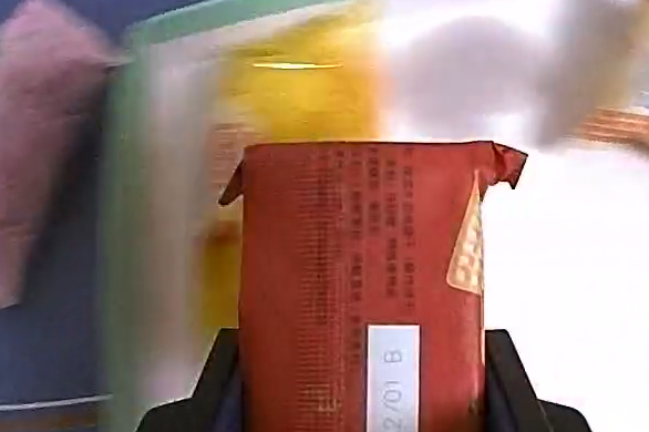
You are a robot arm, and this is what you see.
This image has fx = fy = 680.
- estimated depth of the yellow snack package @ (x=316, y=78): 19.7 centimetres
